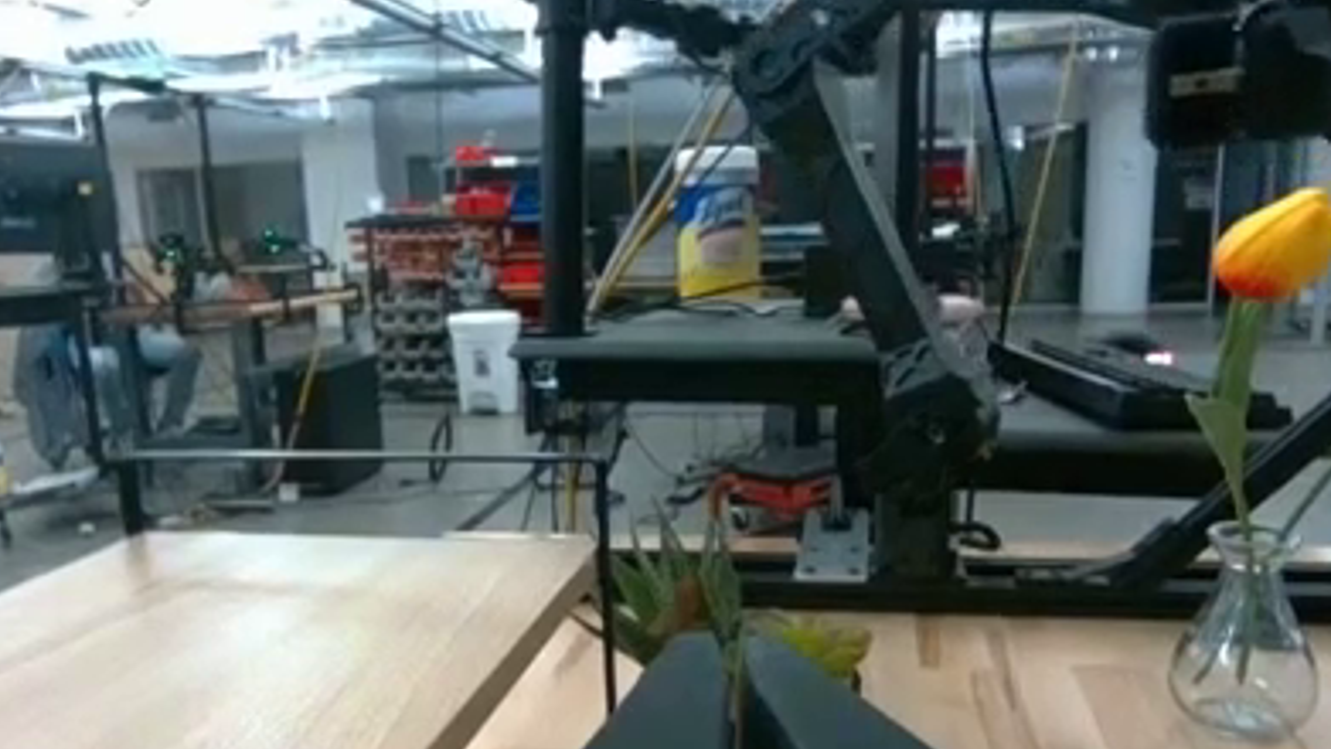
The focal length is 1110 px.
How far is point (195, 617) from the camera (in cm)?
35.7
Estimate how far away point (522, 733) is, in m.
0.595
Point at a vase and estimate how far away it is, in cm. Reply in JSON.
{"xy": [1244, 662], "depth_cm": 53.9}
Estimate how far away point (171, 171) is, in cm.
441.2
